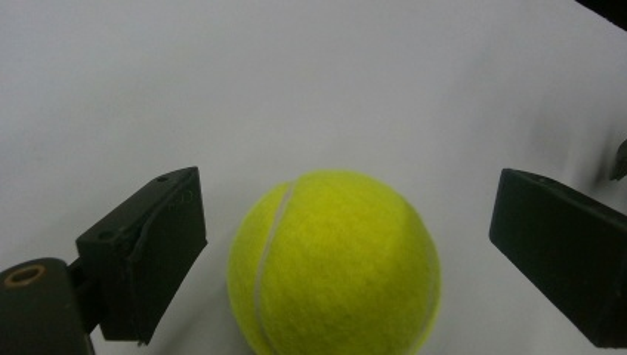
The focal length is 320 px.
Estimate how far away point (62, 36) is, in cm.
16.2
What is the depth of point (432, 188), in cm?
17.3
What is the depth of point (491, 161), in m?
0.192
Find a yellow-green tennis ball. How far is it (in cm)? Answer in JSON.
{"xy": [333, 266], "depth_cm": 7.5}
